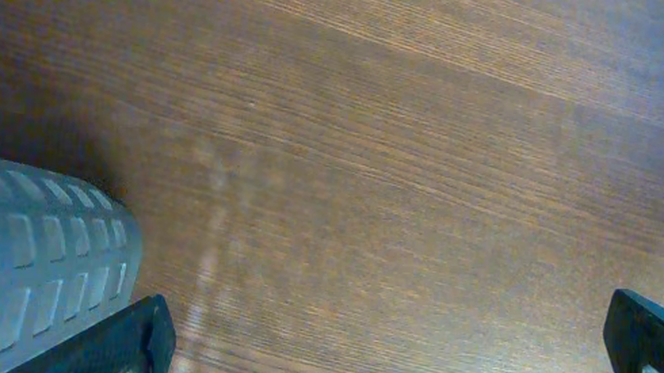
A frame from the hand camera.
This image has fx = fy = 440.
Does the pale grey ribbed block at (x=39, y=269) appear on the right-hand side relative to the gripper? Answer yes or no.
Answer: No
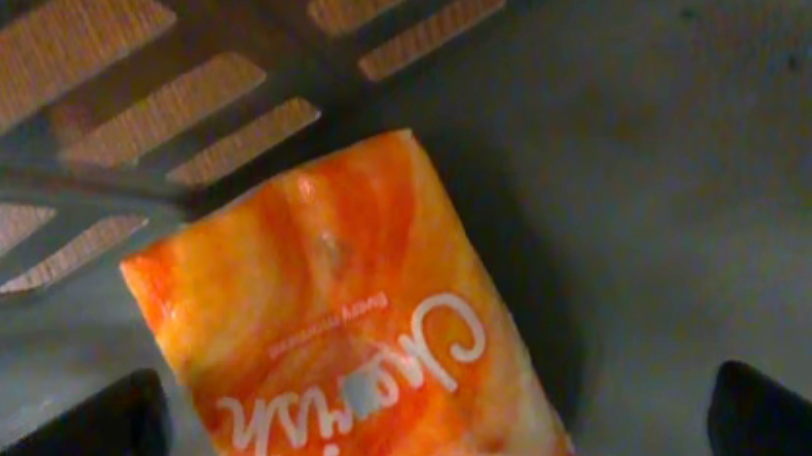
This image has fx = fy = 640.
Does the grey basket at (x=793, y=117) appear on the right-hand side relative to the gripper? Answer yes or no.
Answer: Yes
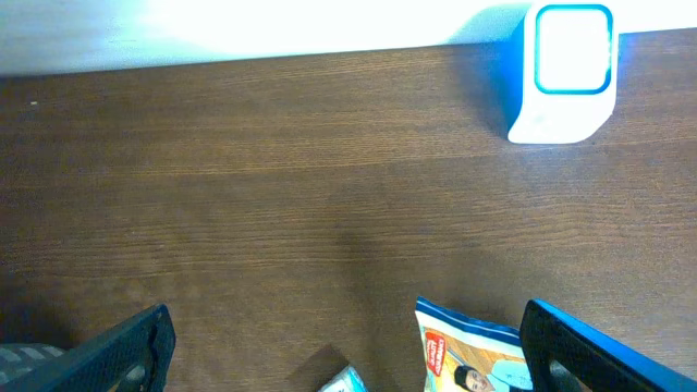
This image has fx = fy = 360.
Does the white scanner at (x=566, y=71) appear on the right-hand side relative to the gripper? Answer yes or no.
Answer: Yes
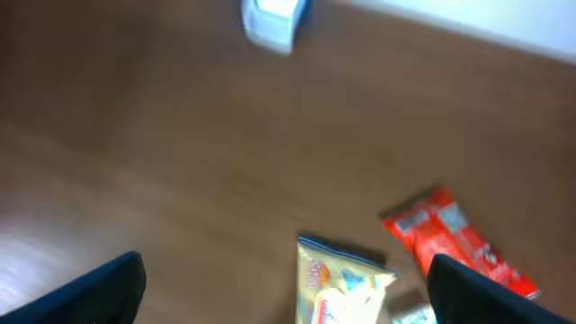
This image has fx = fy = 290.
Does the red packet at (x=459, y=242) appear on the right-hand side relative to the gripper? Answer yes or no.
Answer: Yes
